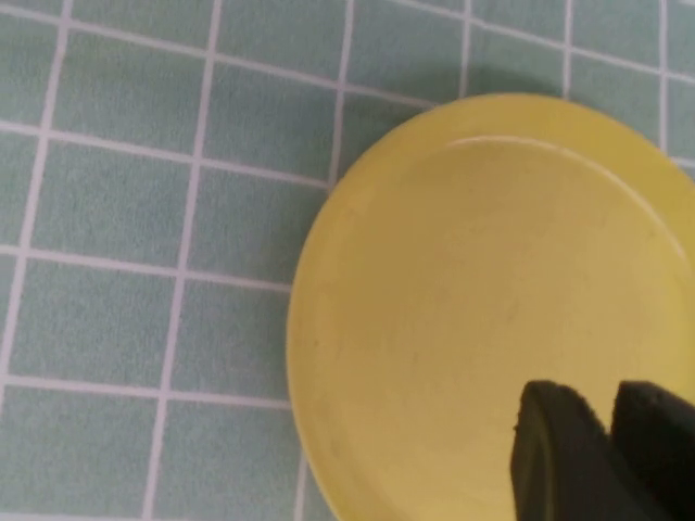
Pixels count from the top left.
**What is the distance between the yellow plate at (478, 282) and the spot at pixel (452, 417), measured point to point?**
51 millimetres.

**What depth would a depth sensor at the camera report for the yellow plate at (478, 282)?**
247 millimetres.

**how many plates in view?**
There is one plate.

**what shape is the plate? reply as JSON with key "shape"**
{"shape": "round"}

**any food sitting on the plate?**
no, it's empty

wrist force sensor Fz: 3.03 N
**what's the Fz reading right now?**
3.03 N

